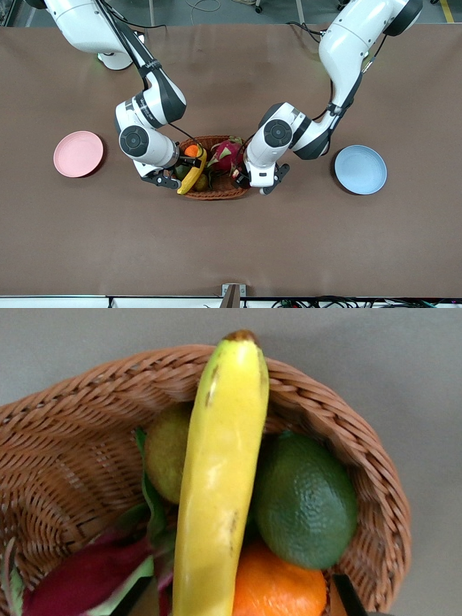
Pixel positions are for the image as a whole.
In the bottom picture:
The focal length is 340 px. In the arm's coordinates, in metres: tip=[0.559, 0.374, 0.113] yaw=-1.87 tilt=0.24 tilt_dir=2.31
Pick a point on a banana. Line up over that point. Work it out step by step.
Banana: pixel (216, 503)
Spot straight below the gripper: (258, 534)
Offset right in the picture ≈ -0.017 m
Offset up in the picture ≈ 0.031 m
Picture right, in the arm's axes = (cos(yaw), sin(yaw)) = (cos(-1.87), sin(-1.87)) = (-0.295, -0.956)
Picture up, in the arm's axes = (-sin(yaw), cos(yaw)) = (0.956, -0.295)
Move = offset right × picture right + offset up × picture up = -0.017 × (-0.295, -0.956) + 0.031 × (0.956, -0.295) = (0.035, 0.007) m
Target = tip + move = (0.559, 0.374) + (0.035, 0.007) = (0.594, 0.381) m
Distance to move = √(0.035² + 0.007²) = 0.036 m
Lined up to begin with (within 0.02 m)? 0.036 ≥ 0.02, so no
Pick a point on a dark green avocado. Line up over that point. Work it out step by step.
Dark green avocado: pixel (304, 499)
Spot straight below the gripper: (258, 534)
Offset right in the picture ≈ 0.028 m
Offset up in the picture ≈ 0.028 m
Picture right, in the arm's axes = (cos(yaw), sin(yaw)) = (cos(-1.87), sin(-1.87)) = (-0.295, -0.956)
Picture up, in the arm's axes = (-sin(yaw), cos(yaw)) = (0.956, -0.295)
Move = offset right × picture right + offset up × picture up = 0.028 × (-0.295, -0.956) + 0.028 × (0.956, -0.295) = (0.019, -0.035) m
Target = tip + move = (0.559, 0.374) + (0.019, -0.035) = (0.578, 0.339) m
Distance to move = √(0.019² + (-0.035)²) = 0.040 m
Lined up to begin with (within 0.02 m)? 0.040 ≥ 0.02, so no
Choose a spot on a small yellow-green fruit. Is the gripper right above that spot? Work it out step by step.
Small yellow-green fruit: pixel (166, 451)
Spot straight below the gripper: (258, 534)
Offset right in the picture ≈ -0.056 m
Offset up in the picture ≈ 0.050 m
Picture right, in the arm's axes = (cos(yaw), sin(yaw)) = (cos(-1.87), sin(-1.87)) = (-0.295, -0.956)
Picture up, in the arm's axes = (-sin(yaw), cos(yaw)) = (0.956, -0.295)
Move = offset right × picture right + offset up × picture up = -0.056 × (-0.295, -0.956) + 0.050 × (0.956, -0.295) = (0.064, 0.039) m
Target = tip + move = (0.559, 0.374) + (0.064, 0.039) = (0.623, 0.413) m
Distance to move = √(0.064² + 0.039²) = 0.075 m
Lined up (within 0.02 m)? 0.075 ≥ 0.02, so no
